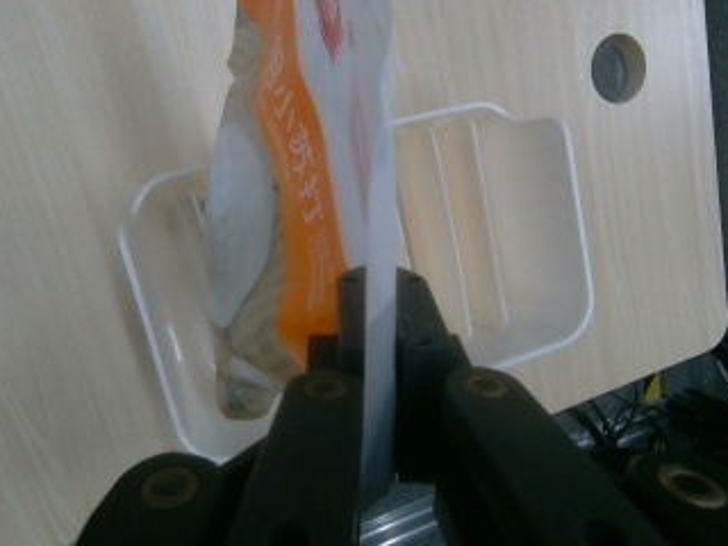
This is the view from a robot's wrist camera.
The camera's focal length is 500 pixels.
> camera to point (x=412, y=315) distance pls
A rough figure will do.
9 cm
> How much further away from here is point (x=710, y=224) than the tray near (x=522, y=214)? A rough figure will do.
11 cm
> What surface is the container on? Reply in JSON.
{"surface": "light wood-grain tabletop"}
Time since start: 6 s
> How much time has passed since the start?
6 seconds
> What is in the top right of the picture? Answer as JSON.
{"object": "round hole in the tabletop"}
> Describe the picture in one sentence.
A black gripper holds an orange and white food packet over a white plastic tray on a light wooden tabletop.
